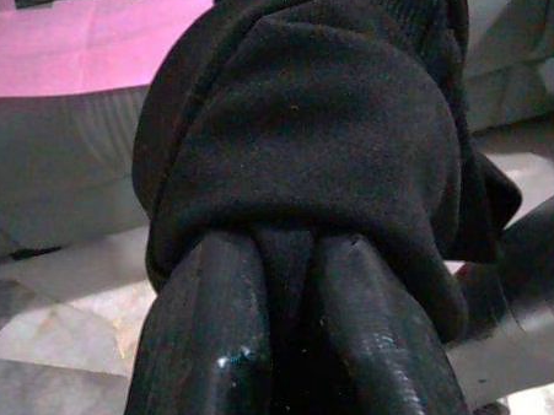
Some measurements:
Seen from the camera, the surface at (498, 361) lies at a depth of 12.6 in.
The surface at (382, 87) appears at a camera distance of 3.6 in.
The estimated depth of the surface at (3, 76) from the camera is 28.6 in.
Comparing the surface at (265, 192) with the surface at (129, 15), the nearer to the camera is the surface at (265, 192).
The estimated depth of the surface at (55, 402) from the camera is 32.3 in.
Measured in 3D, the distance from the surface at (55, 402) to the surface at (498, 361) is 29.5 in.
